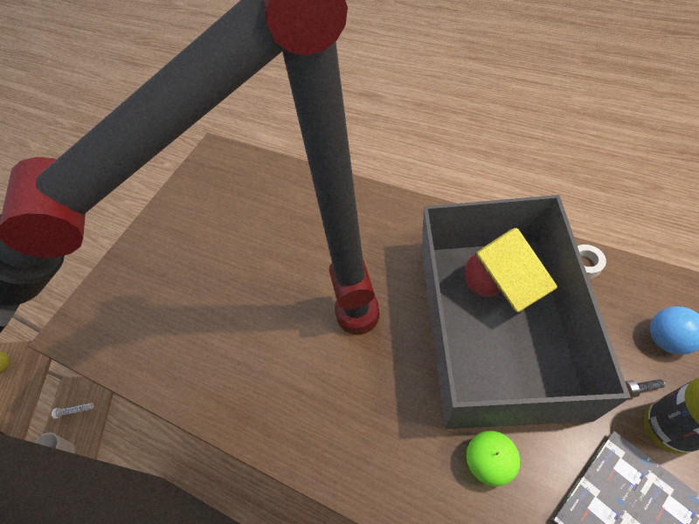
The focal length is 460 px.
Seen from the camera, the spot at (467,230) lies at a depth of 74.0 cm.
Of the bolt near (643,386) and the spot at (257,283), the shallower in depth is the bolt near (643,386).
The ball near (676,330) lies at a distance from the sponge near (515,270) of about 22.3 cm.
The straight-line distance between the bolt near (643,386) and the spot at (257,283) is 60.1 cm.
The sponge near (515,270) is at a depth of 64.3 cm.
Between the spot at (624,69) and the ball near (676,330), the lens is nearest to the ball near (676,330).
